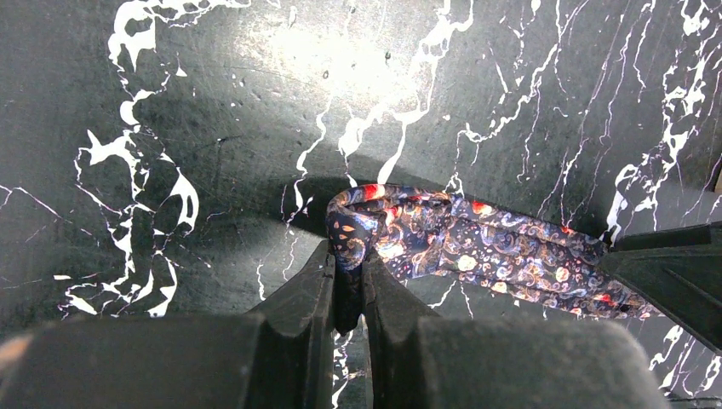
Question: Would you say the spot at (399, 74) or the spot at (631, 145) is farther from the camera?
A) the spot at (631, 145)
B) the spot at (399, 74)
Answer: A) the spot at (631, 145)

Question: How do the spot at (385, 246) and the spot at (276, 238) compare, which is closer to the camera?
A) the spot at (385, 246)
B) the spot at (276, 238)
Answer: A) the spot at (385, 246)

Question: Say the depth of the spot at (274, 215).
A) 19 centimeters
B) 10 centimeters
Answer: A) 19 centimeters

Question: Guess how far the spot at (249, 82) is from the lens.
A) 12 centimeters
B) 17 centimeters
Answer: B) 17 centimeters

Question: How far into the scene is the spot at (162, 91), counting from the camera?
A) 16 centimeters
B) 28 centimeters
Answer: A) 16 centimeters

Question: Between the spot at (276, 238) and the spot at (399, 74), what's the distance?
A) 18 centimeters
B) 11 centimeters
Answer: B) 11 centimeters

Question: distance from the spot at (249, 82) to the spot at (274, 215)?
A) 10 centimeters
B) 7 centimeters
Answer: B) 7 centimeters

